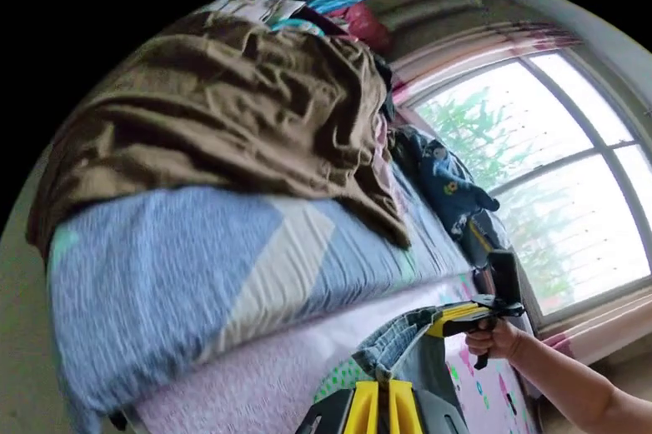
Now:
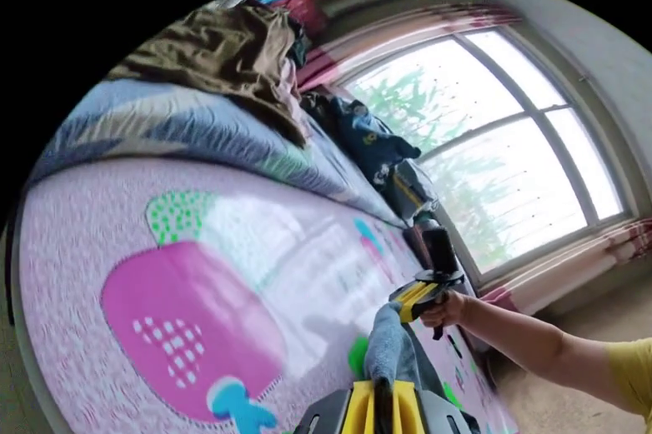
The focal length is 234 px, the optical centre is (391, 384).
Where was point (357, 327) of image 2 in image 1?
out of view
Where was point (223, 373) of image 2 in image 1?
out of view
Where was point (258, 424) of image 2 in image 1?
out of view
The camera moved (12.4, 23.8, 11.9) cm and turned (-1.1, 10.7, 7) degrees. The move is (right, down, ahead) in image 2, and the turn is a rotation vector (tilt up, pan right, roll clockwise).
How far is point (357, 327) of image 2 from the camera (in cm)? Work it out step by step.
Same point in image 1: out of view, so can't triangulate
Estimated depth ≈ 38.9 cm
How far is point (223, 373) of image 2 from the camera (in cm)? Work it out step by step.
Same point in image 1: out of view, so can't triangulate
Estimated depth ≈ 16.4 cm
